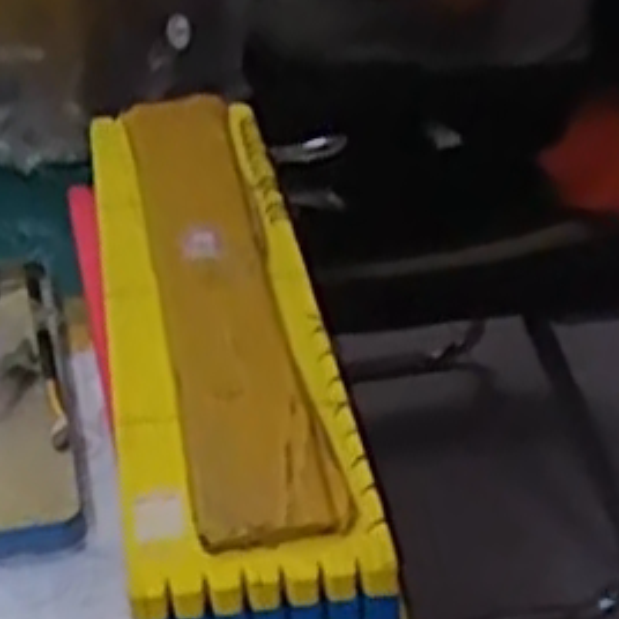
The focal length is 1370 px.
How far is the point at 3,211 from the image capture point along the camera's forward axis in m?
0.672

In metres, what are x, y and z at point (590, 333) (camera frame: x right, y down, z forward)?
(0.234, 0.021, 1.164)

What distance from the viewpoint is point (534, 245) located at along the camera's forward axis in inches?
42.76

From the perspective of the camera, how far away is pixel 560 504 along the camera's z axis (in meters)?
1.414

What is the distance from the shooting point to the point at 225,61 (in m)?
0.800

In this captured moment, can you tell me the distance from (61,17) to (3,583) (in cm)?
32.0

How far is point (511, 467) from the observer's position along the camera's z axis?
1.428 meters

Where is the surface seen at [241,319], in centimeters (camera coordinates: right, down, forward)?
(-2.4, 0.4, 48.9)

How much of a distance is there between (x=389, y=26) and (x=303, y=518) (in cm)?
62.2

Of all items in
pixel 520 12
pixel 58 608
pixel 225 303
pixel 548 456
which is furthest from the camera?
pixel 548 456

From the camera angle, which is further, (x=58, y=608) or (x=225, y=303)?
(x=225, y=303)

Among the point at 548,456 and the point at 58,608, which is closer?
the point at 58,608

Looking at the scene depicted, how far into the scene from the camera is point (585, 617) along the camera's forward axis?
129.7cm

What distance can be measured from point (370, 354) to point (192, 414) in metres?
1.126

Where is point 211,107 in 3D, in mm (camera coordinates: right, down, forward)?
(-45, -91, 627)

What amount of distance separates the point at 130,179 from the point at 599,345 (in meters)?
0.681

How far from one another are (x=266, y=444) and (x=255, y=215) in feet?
0.497

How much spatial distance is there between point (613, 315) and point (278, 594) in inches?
31.11

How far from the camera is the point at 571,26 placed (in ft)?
3.163

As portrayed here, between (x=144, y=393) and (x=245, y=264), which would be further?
(x=245, y=264)

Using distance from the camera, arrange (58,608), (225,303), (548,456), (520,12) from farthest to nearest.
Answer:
1. (548,456)
2. (520,12)
3. (225,303)
4. (58,608)

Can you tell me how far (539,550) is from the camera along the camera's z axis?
146.0 cm

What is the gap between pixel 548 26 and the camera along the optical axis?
95.7 centimetres
